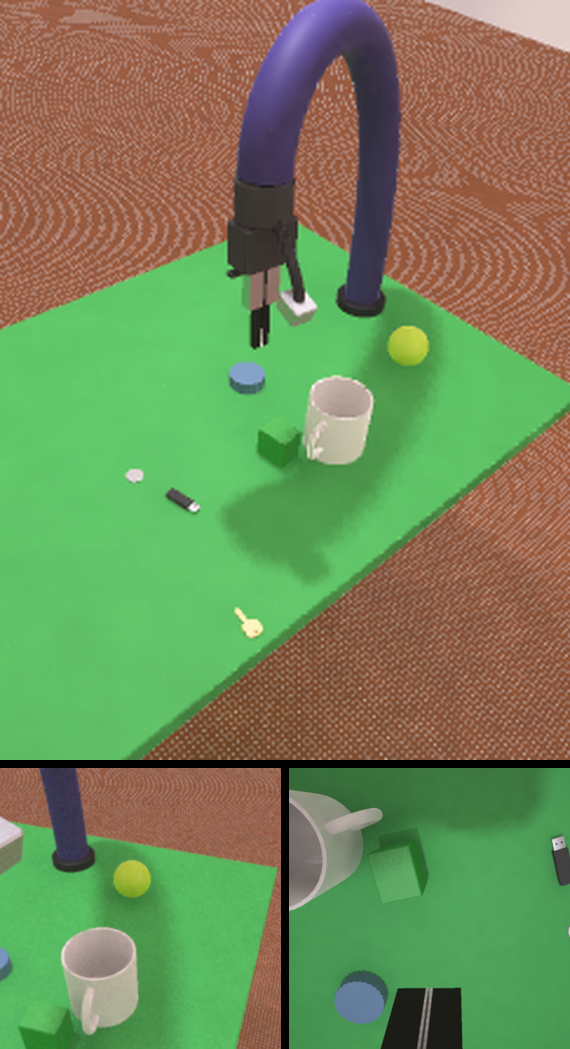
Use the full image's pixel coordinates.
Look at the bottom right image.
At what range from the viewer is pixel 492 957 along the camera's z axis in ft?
1.086

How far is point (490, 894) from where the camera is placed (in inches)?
12.11

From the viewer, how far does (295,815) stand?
29.5 centimetres

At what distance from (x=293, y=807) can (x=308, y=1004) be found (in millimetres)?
229

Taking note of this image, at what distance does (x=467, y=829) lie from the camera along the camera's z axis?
0.288 m

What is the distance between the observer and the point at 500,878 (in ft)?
0.988

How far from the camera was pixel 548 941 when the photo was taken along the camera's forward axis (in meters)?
0.319

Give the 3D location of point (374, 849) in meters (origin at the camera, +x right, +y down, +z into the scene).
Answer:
(-0.056, -0.061, 0.303)

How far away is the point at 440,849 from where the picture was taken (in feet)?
0.975

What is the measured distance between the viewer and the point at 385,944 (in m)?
0.336

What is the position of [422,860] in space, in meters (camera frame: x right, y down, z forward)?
(-0.007, -0.050, 0.302)
